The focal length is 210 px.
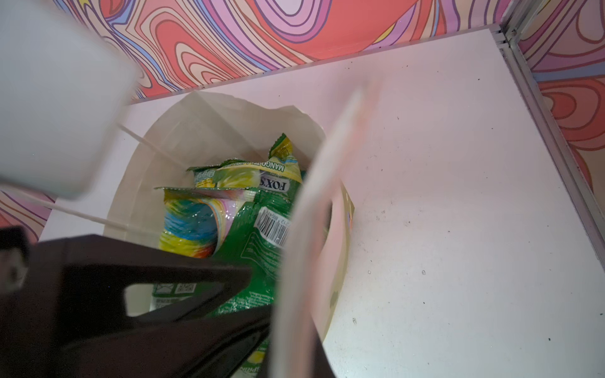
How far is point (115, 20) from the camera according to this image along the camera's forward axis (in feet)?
1.64

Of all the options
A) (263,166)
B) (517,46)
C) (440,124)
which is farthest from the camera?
(517,46)

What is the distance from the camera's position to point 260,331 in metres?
0.10

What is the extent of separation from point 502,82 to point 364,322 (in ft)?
1.56

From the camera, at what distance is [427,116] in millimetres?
407

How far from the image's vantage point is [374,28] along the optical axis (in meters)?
0.49

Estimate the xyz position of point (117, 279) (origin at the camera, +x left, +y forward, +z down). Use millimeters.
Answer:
(66, 80, 33)

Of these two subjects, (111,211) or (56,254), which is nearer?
(56,254)

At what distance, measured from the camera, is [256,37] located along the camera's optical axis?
519mm

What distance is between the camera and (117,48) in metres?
0.56

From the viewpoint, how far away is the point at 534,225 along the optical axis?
12.02 inches

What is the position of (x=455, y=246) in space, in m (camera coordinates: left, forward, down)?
(-0.251, 0.320, 0.083)

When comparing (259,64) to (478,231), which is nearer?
(478,231)

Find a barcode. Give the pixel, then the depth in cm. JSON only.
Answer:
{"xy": [272, 227], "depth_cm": 15.8}

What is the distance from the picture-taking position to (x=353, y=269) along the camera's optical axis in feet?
1.13

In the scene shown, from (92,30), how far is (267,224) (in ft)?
2.33

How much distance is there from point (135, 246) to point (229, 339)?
0.05m

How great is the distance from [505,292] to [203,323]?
397 millimetres
